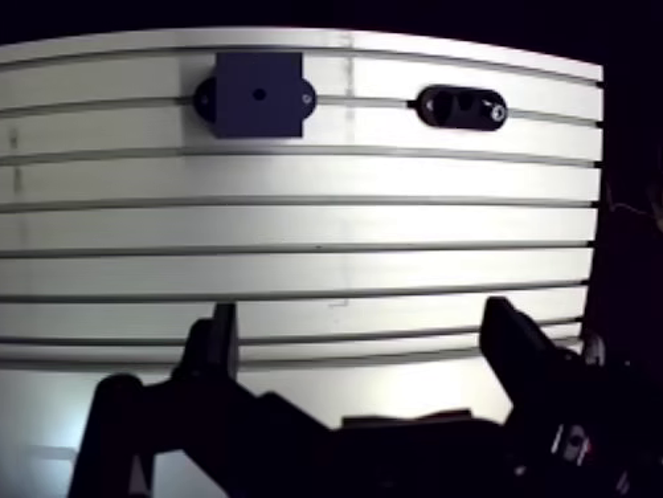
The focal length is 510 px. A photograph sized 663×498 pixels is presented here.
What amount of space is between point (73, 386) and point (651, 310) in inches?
85.37

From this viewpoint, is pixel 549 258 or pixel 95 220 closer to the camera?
pixel 95 220

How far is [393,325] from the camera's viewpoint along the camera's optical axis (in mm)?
560

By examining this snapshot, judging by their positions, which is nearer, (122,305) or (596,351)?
(122,305)

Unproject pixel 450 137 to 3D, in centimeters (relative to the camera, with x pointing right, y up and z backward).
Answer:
(12.9, 11.9, -52.5)

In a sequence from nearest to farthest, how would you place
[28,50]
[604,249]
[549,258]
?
[28,50], [549,258], [604,249]

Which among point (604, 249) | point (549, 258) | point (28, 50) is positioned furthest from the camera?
point (604, 249)

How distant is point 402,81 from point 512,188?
0.574ft

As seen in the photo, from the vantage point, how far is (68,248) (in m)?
0.476

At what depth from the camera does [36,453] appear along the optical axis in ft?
1.652

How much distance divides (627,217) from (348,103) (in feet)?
5.525

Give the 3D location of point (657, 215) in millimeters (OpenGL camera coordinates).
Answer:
(1296, 134, -1707)

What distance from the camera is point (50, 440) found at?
19.81 inches

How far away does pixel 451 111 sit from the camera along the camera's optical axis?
0.489m

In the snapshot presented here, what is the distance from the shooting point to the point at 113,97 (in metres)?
0.449

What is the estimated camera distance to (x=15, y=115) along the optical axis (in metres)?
0.435

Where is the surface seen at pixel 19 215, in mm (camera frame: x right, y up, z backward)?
(-322, 36, -454)

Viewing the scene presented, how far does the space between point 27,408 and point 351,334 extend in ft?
1.265

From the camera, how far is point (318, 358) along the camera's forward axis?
1.809 ft

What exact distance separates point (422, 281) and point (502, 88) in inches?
9.20

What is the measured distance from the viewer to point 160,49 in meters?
0.452

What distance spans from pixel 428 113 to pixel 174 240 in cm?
28.9

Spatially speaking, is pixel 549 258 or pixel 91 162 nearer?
pixel 91 162
